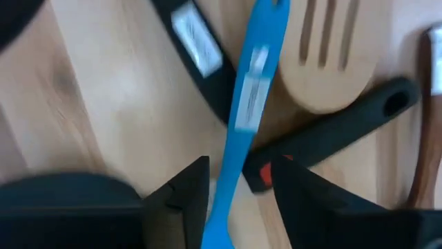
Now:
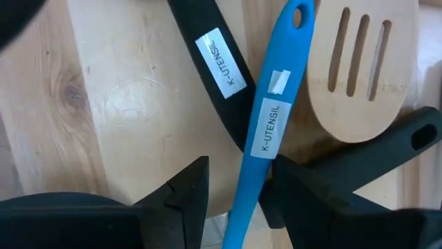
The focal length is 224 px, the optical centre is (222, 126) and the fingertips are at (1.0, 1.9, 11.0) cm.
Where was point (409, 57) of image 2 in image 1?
[381, 25]
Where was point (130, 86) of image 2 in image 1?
[117, 72]
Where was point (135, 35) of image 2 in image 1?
[117, 24]
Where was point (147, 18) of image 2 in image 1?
[126, 6]
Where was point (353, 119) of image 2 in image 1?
[325, 90]
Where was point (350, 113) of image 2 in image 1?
[321, 85]
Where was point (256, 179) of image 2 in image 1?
[240, 152]
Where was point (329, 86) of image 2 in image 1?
[300, 60]
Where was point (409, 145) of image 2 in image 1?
[381, 112]
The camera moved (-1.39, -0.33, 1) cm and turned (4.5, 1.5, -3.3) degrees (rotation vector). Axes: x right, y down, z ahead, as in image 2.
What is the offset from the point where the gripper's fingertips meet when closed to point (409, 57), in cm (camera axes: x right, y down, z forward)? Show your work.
Same point in image 1: (381, 25)
Lens distortion: small
Without the rotation = (381, 25) rotated by (-4.5, -1.5, 3.3) degrees = (373, 56)
Shift in x = 373 - 409 = -36 px
Pixels from centre = 373 - 222 = 151 px
Depth = (focal length * move right - pixels from centre * move ahead) / shift = (224 * (-1.39) - 151 * 1) / (-36) = (-311.36 - 151) / (-36) = -462.36 / (-36) = 12.8 cm
Right of the camera = (x - centre x) * depth / focal length = (409 - 222) * 12.8 / 224 = 10.7 cm
Down from the camera = (y - centre y) * depth / focal length = (57 - 126) * 12.8 / 224 = -3.9 cm
From the fingertips = (right, down, depth) - fingertips = (10.7, -3.9, 12.8) - (1.0, 1.9, 11.0) = (9.7, -5.8, 1.8) cm
Would closing now pinch that exact spot? no
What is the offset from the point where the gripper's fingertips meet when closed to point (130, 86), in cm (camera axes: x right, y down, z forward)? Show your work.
Same point in image 1: (117, 72)
Lens distortion: small
Without the rotation = (117, 72) rotated by (-4.5, -1.5, 3.3) degrees = (114, 84)
Shift in x = 114 - 130 = -16 px
Pixels from centre = 114 - 222 = -108 px
Depth = (focal length * move right - pixels from centre * move ahead) / shift = (224 * (-1.39) - (-108) * 1) / (-16) = (-311.36 - (-108)) / (-16) = -203.36 / (-16) = 12.7 cm
Right of the camera = (x - centre x) * depth / focal length = (130 - 222) * 12.7 / 224 = -5.2 cm
Down from the camera = (y - centre y) * depth / focal length = (86 - 126) * 12.7 / 224 = -2.3 cm
From the fingertips = (right, down, depth) - fingertips = (-5.2, -2.3, 12.7) - (1.0, 1.9, 11.0) = (-6.2, -4.2, 1.7) cm
Would closing now pinch that exact spot? no
